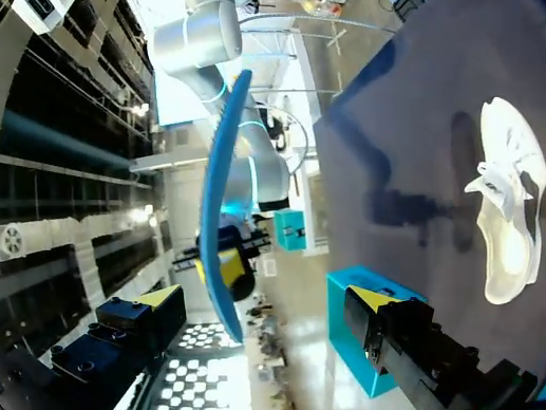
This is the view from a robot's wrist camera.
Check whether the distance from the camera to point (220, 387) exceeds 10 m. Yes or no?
no

